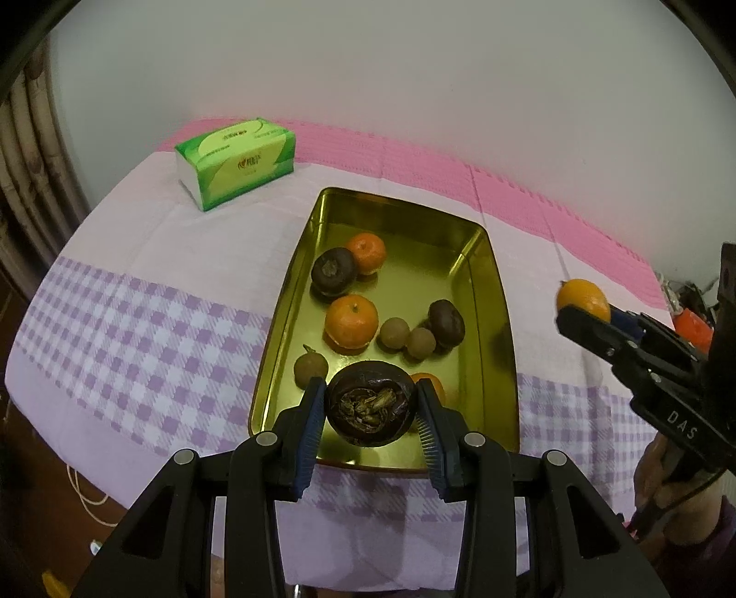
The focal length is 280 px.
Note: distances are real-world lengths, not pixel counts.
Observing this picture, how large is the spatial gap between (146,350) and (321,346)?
0.15m

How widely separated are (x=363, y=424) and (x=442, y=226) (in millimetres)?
237

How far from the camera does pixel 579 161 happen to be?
37.2cm

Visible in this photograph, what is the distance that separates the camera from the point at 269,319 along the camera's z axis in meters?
0.22

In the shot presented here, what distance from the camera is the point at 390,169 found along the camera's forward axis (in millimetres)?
381

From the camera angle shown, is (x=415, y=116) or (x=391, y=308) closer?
(x=391, y=308)

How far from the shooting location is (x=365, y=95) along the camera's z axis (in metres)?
0.37

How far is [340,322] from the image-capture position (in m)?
0.20

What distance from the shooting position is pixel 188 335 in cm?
19.9

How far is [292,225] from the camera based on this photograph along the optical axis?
28.3 cm

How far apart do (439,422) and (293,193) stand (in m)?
0.31

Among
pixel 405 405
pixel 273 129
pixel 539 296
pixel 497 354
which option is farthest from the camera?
pixel 539 296

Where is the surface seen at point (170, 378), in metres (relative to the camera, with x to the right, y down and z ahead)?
(-0.156, 0.052, 0.178)

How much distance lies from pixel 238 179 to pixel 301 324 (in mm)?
195

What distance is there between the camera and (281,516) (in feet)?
0.48

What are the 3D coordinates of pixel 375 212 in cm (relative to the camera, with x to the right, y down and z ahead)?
(0.6, -10.1, 27.6)

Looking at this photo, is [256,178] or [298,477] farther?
[256,178]

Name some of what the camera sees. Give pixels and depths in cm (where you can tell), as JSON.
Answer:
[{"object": "green tissue box", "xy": [236, 162], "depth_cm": 25.6}, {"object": "gold metal tray", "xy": [490, 295], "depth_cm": 24.4}, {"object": "pink band", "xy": [546, 217]}, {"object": "dark mangosteen", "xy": [369, 405], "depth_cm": 10.4}]
